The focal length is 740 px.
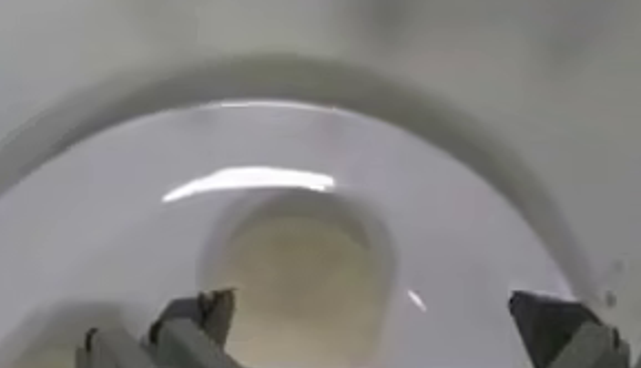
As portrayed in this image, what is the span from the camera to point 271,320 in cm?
33.2

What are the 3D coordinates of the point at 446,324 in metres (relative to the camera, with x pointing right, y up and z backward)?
(0.059, -0.065, -0.344)

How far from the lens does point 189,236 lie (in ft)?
1.069

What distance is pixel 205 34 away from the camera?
337 mm

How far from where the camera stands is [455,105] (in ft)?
1.164

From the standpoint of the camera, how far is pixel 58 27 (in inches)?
12.88

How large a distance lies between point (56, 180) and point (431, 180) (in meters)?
0.162

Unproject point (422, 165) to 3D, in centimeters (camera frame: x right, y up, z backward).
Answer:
(4.6, 0.9, -33.2)

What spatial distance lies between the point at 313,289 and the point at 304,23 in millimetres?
123

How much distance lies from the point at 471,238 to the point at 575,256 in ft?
0.206

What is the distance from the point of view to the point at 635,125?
0.369 meters

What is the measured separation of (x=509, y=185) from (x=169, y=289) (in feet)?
0.549

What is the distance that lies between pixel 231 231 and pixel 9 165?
100 millimetres

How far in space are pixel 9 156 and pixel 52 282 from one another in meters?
0.059

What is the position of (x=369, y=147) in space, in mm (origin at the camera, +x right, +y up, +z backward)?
(22, 17, -329)

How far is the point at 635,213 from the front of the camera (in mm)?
369

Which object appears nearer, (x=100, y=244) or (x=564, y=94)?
(x=100, y=244)

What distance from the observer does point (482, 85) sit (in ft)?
1.171

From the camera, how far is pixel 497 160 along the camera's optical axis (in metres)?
0.357

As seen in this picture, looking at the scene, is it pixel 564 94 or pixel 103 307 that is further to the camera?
pixel 564 94
